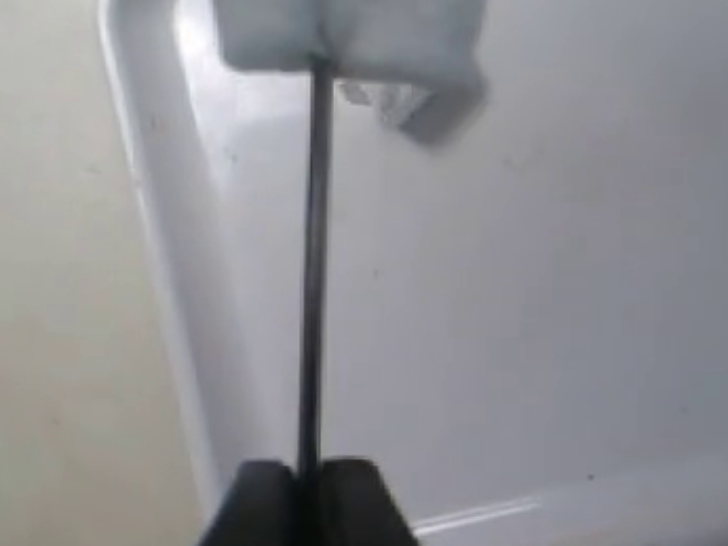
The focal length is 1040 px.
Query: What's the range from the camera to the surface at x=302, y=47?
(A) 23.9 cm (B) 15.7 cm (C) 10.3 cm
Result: C
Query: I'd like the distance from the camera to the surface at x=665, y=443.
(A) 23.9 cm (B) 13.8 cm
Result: A
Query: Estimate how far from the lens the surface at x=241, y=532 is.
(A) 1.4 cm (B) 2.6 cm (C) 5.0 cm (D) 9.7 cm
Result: D
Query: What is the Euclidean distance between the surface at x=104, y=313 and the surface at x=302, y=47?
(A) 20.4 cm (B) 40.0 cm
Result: A
